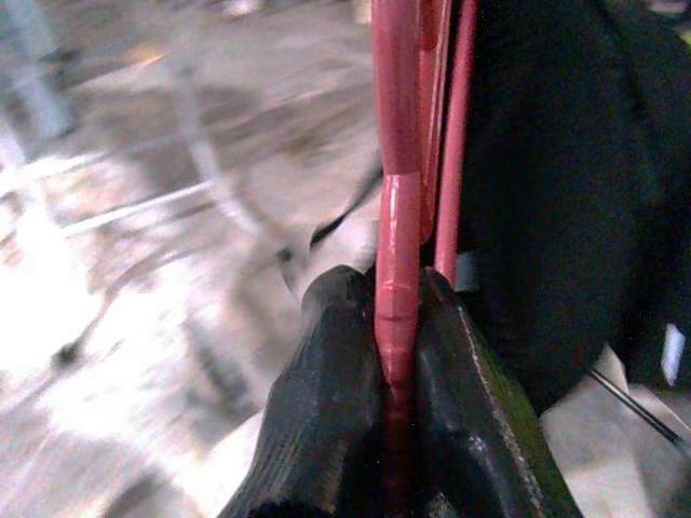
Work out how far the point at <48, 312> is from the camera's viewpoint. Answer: 88.9cm
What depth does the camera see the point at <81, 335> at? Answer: 85.9cm
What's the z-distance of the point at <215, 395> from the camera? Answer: 79.2cm
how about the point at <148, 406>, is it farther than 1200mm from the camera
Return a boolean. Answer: False
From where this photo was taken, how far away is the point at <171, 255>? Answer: 100.3cm
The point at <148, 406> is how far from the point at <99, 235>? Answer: 47.0cm
